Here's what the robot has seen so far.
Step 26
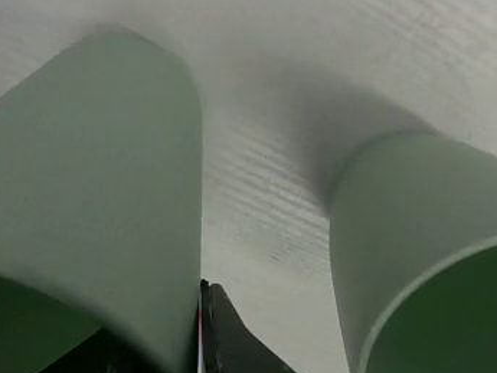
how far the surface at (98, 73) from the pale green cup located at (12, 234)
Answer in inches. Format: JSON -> {"value_in": 3.7}
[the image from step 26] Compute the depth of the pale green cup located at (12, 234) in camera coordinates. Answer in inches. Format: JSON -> {"value_in": 4.1}
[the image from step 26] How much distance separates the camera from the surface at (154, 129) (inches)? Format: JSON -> {"value_in": 6.9}
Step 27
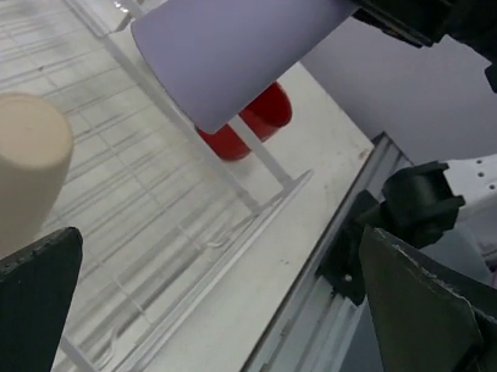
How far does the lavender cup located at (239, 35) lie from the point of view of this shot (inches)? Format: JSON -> {"value_in": 10.3}
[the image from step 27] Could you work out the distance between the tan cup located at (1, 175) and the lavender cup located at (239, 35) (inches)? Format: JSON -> {"value_in": 6.0}
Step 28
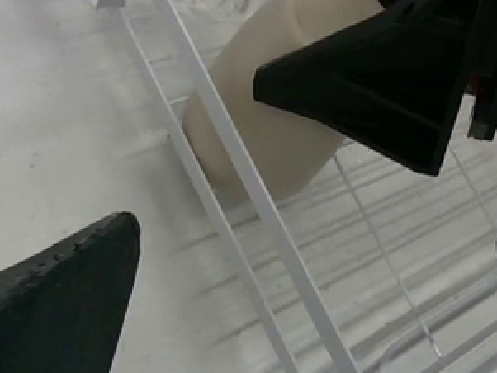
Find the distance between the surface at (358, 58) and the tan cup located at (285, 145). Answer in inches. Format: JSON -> {"value_in": 2.8}
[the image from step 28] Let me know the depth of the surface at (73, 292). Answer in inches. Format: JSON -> {"value_in": 4.9}
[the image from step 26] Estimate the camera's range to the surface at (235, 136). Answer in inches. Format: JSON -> {"value_in": 8.9}
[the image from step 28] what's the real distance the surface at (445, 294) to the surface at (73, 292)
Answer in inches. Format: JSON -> {"value_in": 13.2}
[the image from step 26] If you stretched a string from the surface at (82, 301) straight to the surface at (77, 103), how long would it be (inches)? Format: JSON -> {"value_in": 3.1}
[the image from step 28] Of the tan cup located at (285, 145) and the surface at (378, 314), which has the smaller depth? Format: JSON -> {"value": "tan cup located at (285, 145)"}
